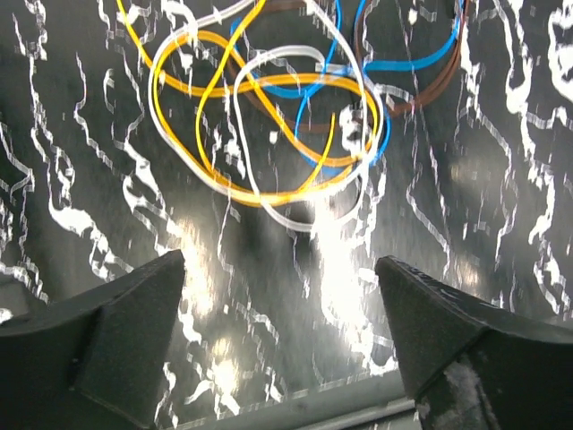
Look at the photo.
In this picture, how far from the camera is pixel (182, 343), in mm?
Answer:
Roughly 262 mm from the viewpoint.
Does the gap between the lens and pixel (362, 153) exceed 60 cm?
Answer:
nope
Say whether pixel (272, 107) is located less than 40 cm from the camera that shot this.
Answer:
yep
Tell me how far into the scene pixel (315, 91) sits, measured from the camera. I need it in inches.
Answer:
The camera is 10 in from pixel (315, 91).
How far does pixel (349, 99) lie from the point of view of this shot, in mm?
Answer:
About 257 mm.
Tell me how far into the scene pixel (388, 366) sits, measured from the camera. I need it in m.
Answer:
Close to 0.27 m.
